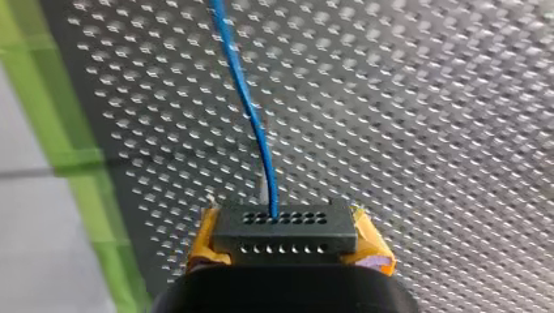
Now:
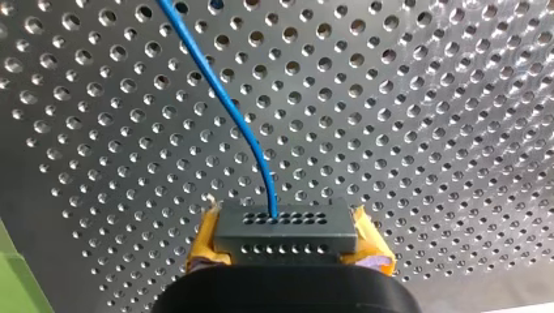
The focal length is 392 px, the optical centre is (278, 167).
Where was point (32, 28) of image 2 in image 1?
hidden
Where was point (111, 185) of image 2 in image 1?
out of view
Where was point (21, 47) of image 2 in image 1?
hidden
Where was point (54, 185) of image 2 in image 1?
out of view
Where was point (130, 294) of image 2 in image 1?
out of view
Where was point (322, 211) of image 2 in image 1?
on the gripper
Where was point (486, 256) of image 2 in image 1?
out of view
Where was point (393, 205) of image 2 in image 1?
out of view
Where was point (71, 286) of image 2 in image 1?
out of view
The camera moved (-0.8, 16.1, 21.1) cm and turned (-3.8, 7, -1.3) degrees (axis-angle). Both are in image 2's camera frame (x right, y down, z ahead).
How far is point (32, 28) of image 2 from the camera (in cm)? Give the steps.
In image 1: hidden, so can't triangulate
Estimated depth ≈ 21.8 cm
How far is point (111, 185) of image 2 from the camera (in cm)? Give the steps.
In image 1: out of view, so can't triangulate
Estimated depth ≈ 28.0 cm
